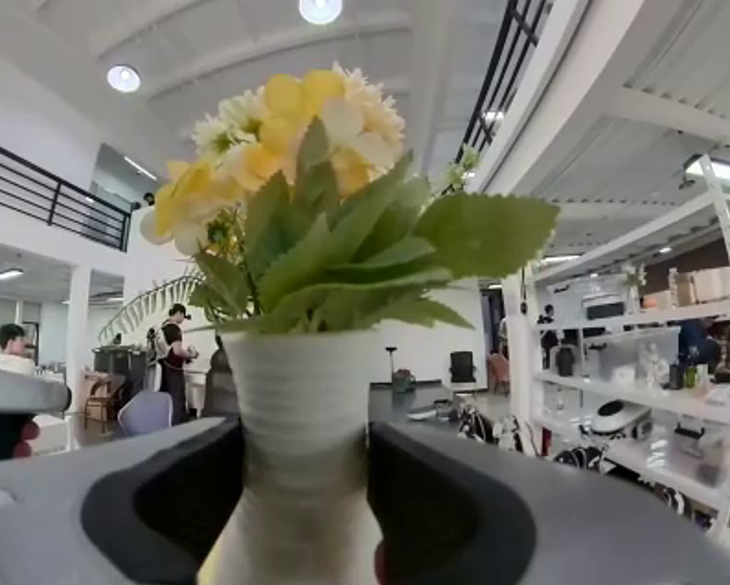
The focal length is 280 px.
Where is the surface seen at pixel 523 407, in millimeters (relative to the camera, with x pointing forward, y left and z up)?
(2469, -1520, -1060)

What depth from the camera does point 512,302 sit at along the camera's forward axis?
2723 mm

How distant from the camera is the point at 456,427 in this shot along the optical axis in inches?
126.76

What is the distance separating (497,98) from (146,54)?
5850 millimetres

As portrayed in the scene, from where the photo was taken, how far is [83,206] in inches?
124.61

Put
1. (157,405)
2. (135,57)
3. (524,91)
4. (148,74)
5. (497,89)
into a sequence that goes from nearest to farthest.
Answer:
(157,405) < (524,91) < (497,89) < (135,57) < (148,74)

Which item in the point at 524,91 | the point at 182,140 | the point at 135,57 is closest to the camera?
the point at 524,91

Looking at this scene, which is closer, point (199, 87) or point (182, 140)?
point (199, 87)

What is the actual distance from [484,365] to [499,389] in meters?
0.575

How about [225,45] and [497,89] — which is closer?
[497,89]

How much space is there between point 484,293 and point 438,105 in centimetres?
388.7

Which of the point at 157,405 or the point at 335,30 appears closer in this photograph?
the point at 157,405

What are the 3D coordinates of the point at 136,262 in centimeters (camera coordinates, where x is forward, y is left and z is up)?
(370.7, 383.1, 52.4)

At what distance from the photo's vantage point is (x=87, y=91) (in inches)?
108.51

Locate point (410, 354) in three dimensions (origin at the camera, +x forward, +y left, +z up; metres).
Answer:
(5.926, -0.988, -1.293)

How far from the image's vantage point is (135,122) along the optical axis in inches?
155.34

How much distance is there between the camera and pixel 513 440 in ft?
5.898

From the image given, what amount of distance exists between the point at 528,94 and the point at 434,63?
313.2cm

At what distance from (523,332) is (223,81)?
6428 mm

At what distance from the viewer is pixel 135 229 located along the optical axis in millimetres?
3808

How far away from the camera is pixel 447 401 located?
4.075 m

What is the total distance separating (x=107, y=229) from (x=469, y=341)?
7729 mm

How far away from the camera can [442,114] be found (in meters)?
4.756
